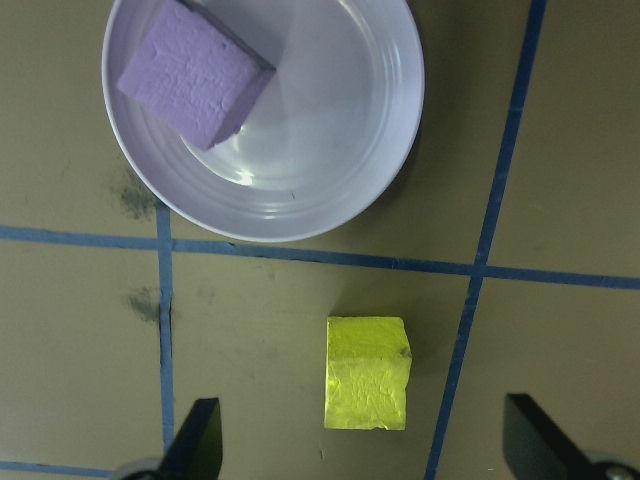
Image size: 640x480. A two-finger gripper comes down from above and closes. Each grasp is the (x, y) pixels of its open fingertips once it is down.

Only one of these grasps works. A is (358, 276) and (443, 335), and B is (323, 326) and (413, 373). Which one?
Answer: B

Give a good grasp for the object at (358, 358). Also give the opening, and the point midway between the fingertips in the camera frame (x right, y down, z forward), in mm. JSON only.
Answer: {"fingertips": [[311, 368], [414, 367]], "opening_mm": 78, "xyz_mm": [28, 100, 353]}

